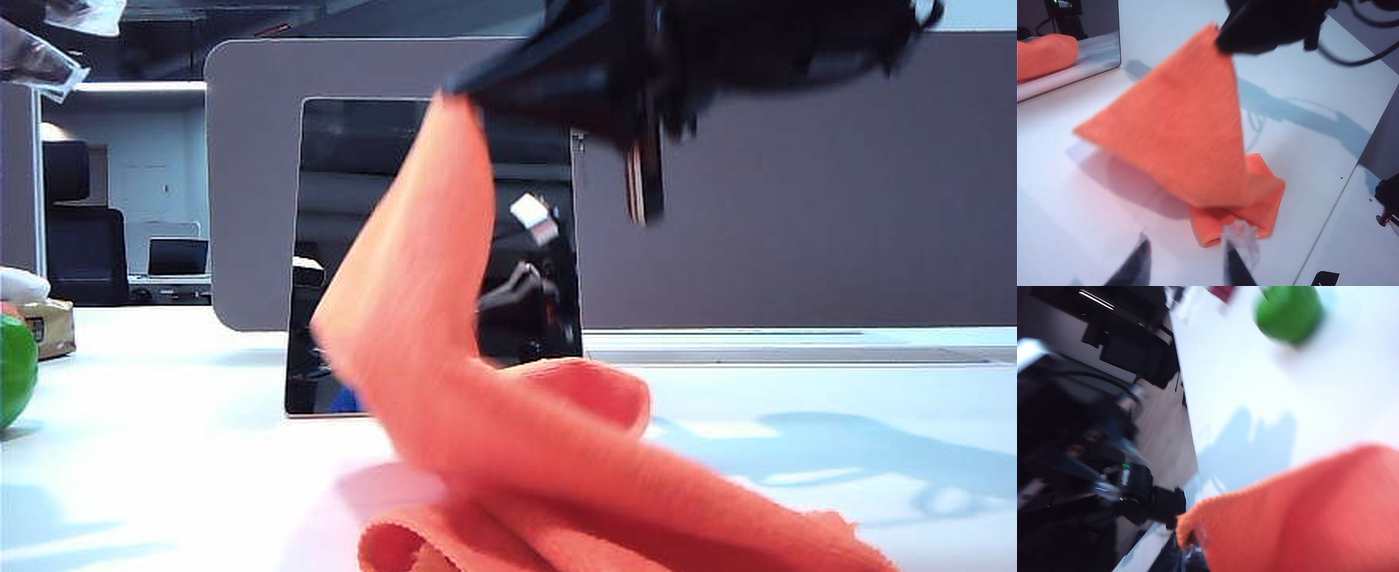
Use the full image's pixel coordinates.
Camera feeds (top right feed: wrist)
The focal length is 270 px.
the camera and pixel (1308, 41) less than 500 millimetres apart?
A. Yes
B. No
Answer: A
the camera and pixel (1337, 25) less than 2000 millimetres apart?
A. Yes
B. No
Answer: A
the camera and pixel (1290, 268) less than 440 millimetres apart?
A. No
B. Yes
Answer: B
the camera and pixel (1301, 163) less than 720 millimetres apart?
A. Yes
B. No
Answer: A
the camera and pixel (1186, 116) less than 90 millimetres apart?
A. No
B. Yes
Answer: A
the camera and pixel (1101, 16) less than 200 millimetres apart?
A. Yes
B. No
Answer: B
